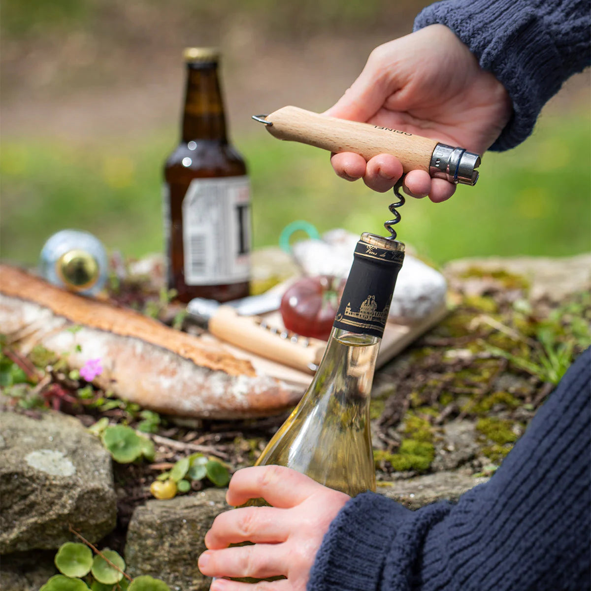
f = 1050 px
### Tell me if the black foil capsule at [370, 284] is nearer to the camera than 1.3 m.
Yes

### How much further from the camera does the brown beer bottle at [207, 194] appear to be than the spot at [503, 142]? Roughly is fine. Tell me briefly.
Looks like 0.21 m.

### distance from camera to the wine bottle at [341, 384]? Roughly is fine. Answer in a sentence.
It's about 0.62 m away.

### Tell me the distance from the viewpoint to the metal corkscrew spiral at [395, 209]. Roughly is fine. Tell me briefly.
Maybe 0.60 m.

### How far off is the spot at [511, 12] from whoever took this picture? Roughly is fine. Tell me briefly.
0.69 m or so.

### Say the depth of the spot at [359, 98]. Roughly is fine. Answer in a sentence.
That's 0.69 m.

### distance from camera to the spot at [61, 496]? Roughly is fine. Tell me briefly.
Somewhere near 0.67 m.

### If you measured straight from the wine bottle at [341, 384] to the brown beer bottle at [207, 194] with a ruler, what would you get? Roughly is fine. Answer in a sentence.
My estimate is 0.40 m.

